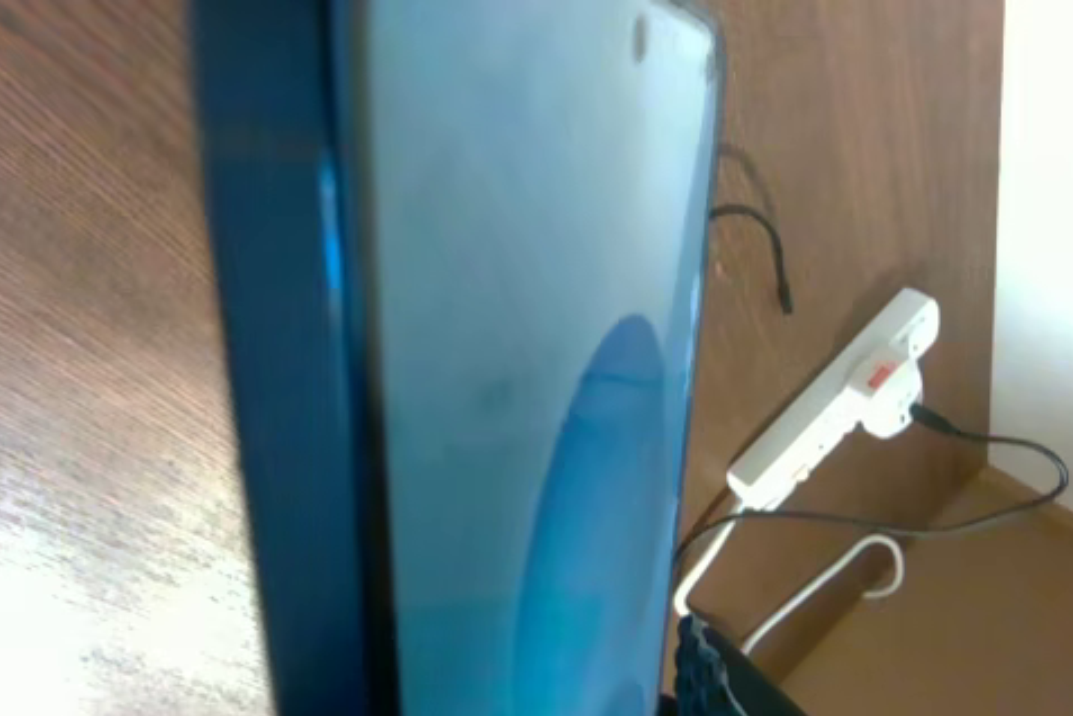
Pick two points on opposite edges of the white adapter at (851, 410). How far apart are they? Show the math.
Physical size ≈ 20.1 cm
Edges: (758, 507), (938, 321)
Size in the image = √((938 - 758)² + (507 - 321)²) = 259 px
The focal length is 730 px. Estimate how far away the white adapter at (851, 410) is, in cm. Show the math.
Depth = focal length × physical size / size in the image = 730 × 20.1 / 259 = 56.7 cm
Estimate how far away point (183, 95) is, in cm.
22.9
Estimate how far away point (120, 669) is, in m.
0.33
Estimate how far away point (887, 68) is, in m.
0.41
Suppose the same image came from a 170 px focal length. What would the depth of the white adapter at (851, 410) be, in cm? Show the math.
Depth = focal length × physical size / size in the image = 170 × 20.1 / 259 = 13.2 cm
